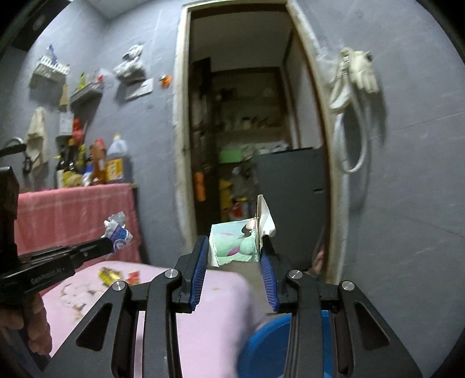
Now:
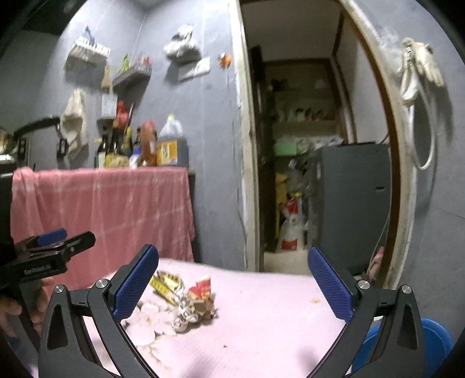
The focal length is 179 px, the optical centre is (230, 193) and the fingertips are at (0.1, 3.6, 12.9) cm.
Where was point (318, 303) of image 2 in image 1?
[217, 290]
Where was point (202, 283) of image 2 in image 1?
[132, 275]
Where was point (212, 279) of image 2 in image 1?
[142, 272]
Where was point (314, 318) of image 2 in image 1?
[212, 301]
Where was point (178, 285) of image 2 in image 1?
[119, 278]
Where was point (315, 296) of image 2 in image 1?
[218, 285]
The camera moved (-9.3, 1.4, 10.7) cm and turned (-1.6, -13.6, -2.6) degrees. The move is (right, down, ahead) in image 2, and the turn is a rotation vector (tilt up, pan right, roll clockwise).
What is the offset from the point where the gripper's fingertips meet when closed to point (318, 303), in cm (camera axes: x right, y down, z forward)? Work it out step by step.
Same point in image 1: (217, 290)
Lens distortion: too large to triangulate
Estimated depth ≈ 21.5 cm
Right of the camera ≈ 13.6 cm
Down from the camera ≈ 17.1 cm
From the fingertips = (right, down, depth) − fingertips = (13.6, 17.1, 21.5) − (0.1, 3.6, 12.9) = (13.5, 13.5, 8.6) cm
Would the fingertips close on that exact spot? no
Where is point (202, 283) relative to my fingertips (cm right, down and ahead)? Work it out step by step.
Same point in image 1: (132, 275)
Lens distortion: too large to triangulate
Estimated depth ≈ 26.4 cm
Right of the camera ≈ -4.7 cm
Down from the camera ≈ 14.8 cm
From the fingertips = (right, down, depth) − fingertips = (-4.7, 14.8, 26.4) − (0.1, 3.6, 12.9) = (-4.8, 11.2, 13.5) cm
Would the fingertips close on that exact spot? no
